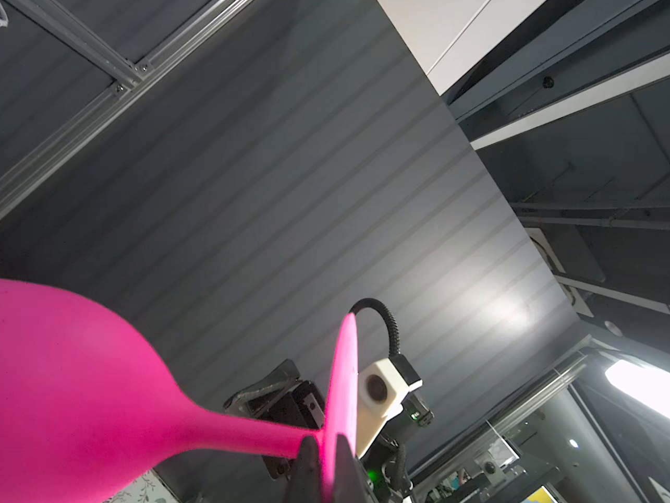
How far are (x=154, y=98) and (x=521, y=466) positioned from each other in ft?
3.504

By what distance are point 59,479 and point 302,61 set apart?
2.478 ft

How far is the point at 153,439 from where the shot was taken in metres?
0.105

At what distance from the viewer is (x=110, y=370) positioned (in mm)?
106

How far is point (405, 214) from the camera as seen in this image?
2.502 feet

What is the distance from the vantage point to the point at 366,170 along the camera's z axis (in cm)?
74.8

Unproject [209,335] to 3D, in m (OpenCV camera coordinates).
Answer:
(-0.275, 0.173, 0.758)

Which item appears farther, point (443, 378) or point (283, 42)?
point (443, 378)

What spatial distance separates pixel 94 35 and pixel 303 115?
0.371m

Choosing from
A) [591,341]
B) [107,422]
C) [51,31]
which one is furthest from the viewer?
[591,341]

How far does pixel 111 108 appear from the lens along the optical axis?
687mm

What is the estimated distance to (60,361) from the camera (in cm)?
9.8

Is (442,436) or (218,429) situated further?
(442,436)

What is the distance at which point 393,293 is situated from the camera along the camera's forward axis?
0.778 metres

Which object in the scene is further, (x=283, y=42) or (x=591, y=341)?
(x=591, y=341)

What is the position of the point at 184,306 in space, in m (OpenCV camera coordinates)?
(-0.327, 0.112, 0.748)

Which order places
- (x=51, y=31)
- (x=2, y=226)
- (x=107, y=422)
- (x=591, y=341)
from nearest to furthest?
(x=107, y=422), (x=51, y=31), (x=2, y=226), (x=591, y=341)

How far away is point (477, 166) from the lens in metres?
0.762

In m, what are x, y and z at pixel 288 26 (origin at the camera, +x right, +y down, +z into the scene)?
(-0.095, -0.426, 0.713)

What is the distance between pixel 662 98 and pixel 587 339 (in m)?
2.488

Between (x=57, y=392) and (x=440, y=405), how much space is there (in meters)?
0.837

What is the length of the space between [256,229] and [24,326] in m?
0.654

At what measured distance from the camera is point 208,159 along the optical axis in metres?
0.724
